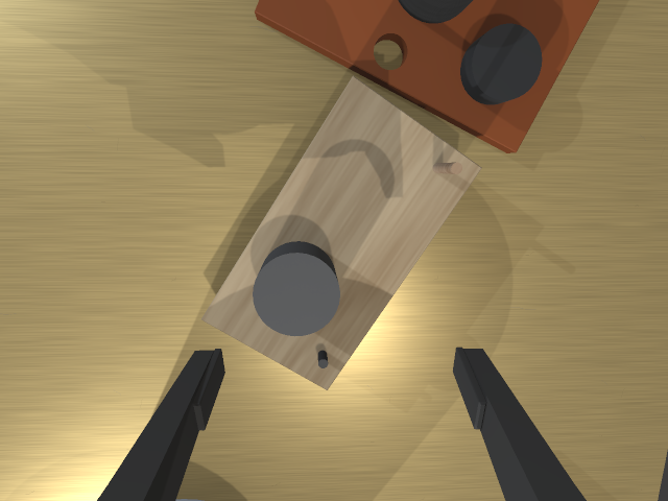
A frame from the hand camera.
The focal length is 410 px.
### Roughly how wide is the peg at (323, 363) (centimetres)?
around 0.5 cm

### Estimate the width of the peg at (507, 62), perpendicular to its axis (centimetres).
around 3.5 cm

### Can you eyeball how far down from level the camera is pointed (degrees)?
around 78°

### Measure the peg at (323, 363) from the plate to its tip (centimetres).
around 1.0 cm

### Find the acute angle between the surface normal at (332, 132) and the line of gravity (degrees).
around 0°

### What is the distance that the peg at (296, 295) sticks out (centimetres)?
around 2.8 cm

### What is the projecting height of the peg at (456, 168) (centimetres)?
around 2.7 cm

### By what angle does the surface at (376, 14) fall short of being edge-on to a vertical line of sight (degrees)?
around 90°

